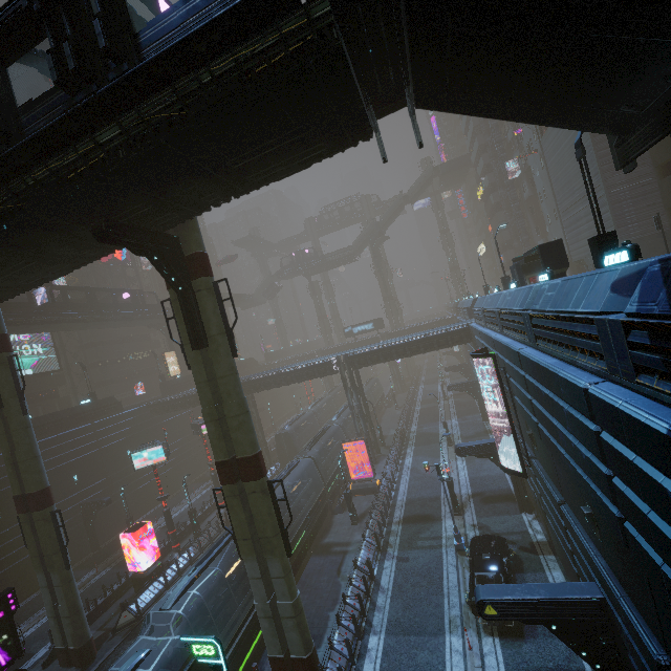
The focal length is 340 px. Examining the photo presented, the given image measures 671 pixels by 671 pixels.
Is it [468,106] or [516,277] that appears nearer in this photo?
[468,106]

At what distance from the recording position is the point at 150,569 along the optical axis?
79.9 ft

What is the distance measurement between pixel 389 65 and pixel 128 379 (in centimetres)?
5891

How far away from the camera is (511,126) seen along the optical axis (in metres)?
44.0

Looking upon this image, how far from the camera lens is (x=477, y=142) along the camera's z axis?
5106cm

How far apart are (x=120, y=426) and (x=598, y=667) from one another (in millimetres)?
43194

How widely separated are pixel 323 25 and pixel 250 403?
39.2 m

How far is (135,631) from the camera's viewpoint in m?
20.7

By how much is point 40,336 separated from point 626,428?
56.2 metres

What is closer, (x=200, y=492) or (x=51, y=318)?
(x=51, y=318)

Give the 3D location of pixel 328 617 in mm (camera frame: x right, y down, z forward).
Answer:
(-359, 14841, 17688)

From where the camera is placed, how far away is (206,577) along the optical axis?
55.5 ft

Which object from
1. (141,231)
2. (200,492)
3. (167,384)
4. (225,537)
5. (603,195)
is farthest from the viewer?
(167,384)

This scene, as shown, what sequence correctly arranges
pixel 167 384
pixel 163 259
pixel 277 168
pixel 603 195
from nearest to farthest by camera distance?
pixel 277 168 < pixel 163 259 < pixel 603 195 < pixel 167 384

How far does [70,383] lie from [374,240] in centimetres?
5451

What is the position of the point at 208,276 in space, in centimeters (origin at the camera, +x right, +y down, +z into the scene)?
(-549, -255, 1445)

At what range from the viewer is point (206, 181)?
35.8 ft

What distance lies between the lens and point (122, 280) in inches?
2266

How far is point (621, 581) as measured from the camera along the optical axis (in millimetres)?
8633

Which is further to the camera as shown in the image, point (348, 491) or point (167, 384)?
point (167, 384)

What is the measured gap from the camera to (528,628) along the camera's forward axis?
14.3 m

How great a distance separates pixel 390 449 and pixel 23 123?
37.5 meters

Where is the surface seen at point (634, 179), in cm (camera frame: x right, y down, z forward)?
(2140, -1113, 2398)
